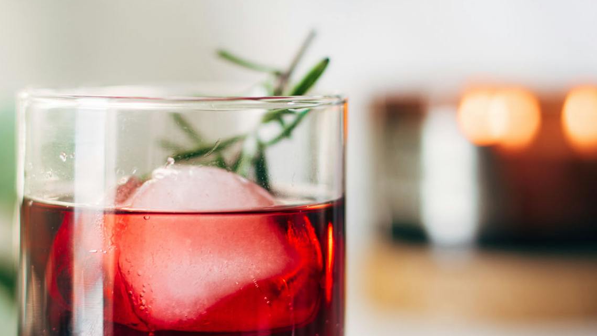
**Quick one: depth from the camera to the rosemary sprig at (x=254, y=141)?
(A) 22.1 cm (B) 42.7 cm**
B

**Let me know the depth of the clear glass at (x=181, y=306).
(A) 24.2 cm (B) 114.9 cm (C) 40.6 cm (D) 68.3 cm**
C

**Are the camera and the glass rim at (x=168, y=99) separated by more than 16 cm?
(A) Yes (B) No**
A

